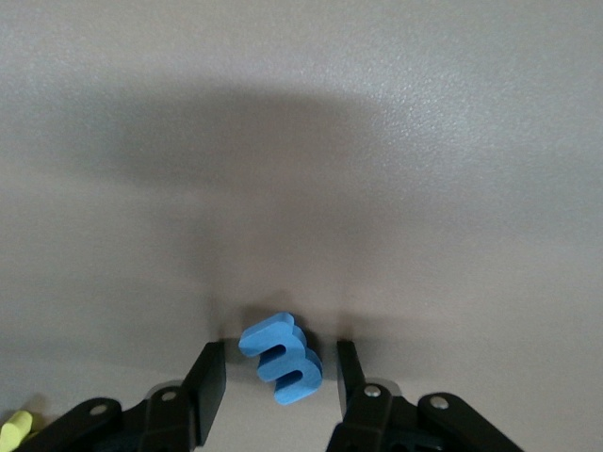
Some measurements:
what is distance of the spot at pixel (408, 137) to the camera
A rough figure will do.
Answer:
131 mm.
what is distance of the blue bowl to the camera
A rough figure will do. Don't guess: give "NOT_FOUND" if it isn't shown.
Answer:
NOT_FOUND
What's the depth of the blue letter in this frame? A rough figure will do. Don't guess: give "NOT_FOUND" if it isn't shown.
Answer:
146 mm.
